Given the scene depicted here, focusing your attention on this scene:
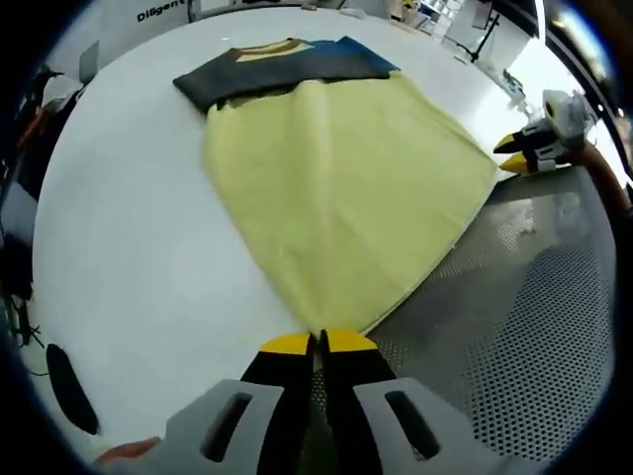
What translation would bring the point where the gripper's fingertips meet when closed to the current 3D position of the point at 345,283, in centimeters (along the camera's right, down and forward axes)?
(1.9, -2.0, 1.2)

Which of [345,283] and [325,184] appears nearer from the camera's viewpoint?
[345,283]

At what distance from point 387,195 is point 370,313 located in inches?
3.77

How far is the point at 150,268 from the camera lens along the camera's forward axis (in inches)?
4.46

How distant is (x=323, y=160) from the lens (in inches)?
6.57

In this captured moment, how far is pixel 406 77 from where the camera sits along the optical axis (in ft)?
0.86

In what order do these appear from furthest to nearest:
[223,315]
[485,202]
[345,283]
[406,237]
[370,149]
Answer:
[485,202]
[370,149]
[406,237]
[345,283]
[223,315]

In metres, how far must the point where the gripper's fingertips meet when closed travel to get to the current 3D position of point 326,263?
0.04

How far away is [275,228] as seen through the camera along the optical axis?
14.0cm

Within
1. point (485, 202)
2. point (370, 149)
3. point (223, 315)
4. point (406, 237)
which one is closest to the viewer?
point (223, 315)

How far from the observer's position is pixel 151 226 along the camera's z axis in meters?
0.12

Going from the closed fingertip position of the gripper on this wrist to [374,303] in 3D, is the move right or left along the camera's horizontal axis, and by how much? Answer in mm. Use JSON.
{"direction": "right", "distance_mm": 39}

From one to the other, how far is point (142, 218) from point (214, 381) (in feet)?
0.44

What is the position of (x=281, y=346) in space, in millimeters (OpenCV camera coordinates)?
(-19, 52, 89)

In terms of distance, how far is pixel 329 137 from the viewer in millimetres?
179

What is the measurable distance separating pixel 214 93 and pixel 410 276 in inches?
10.27

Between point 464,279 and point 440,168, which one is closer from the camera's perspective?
point 464,279

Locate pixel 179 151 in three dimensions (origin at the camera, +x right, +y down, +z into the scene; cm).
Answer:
(-13.0, -7.9, 14.9)

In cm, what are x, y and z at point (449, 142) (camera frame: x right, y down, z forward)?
(17.4, -13.0, 22.6)

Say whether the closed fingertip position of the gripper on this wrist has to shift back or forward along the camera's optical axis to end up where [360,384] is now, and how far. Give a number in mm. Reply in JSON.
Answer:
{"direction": "back", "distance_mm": 63}

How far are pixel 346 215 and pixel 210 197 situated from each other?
104 mm

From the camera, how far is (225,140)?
0.15 metres

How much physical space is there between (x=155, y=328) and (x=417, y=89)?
443 mm

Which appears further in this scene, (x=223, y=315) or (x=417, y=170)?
(x=417, y=170)

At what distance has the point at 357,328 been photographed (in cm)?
12.7

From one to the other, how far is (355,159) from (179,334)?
194 mm

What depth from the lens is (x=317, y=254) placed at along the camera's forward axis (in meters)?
0.14
